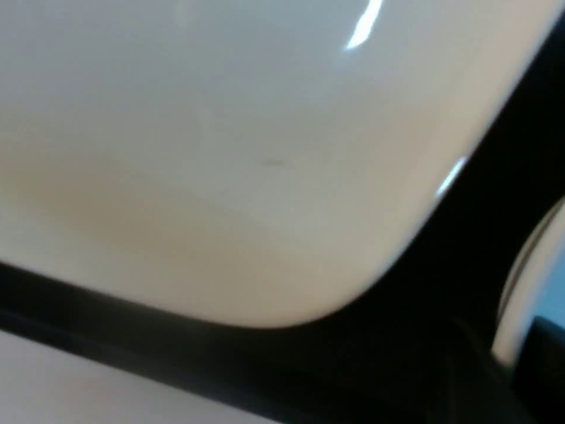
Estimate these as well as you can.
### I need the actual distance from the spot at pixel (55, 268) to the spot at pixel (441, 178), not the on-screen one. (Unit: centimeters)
9.8 cm

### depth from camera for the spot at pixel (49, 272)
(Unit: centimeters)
13.1 cm

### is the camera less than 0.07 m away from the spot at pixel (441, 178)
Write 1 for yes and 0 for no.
0

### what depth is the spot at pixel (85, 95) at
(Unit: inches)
4.8 in

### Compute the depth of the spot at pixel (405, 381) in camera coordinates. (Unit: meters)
0.157 m

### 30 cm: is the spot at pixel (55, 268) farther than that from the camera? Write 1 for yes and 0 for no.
0

